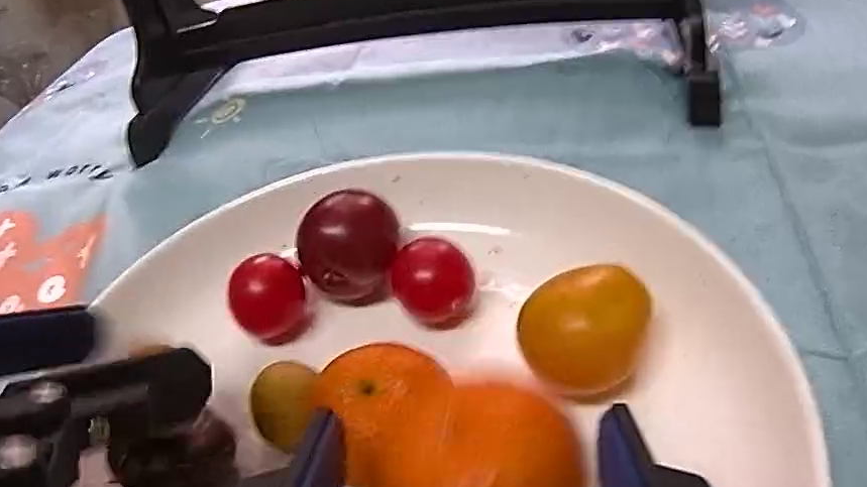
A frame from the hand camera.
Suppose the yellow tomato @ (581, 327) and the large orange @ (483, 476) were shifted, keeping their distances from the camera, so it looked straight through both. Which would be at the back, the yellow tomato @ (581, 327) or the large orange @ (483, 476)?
the yellow tomato

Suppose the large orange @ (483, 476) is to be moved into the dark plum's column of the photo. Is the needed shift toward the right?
no

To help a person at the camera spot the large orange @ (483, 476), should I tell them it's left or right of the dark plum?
right

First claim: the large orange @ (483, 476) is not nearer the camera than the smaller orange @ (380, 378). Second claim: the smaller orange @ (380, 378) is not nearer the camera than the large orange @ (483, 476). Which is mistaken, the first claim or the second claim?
the first claim

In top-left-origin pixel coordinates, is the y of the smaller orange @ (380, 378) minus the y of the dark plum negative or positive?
positive

